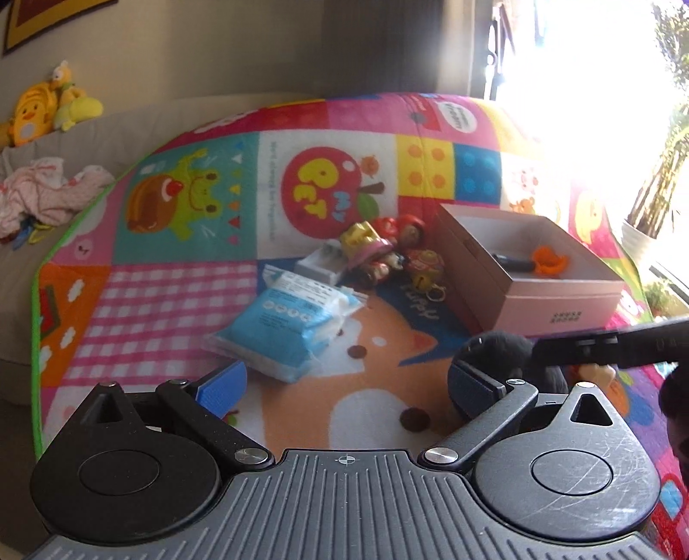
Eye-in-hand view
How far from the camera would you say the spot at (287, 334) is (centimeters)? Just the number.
22.9

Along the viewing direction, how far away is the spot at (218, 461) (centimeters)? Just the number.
6.2

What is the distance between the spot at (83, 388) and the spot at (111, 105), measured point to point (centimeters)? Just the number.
122.3

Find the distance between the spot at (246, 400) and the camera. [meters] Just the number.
0.222

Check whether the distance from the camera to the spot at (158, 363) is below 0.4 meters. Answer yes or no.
yes

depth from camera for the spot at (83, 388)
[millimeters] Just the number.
200

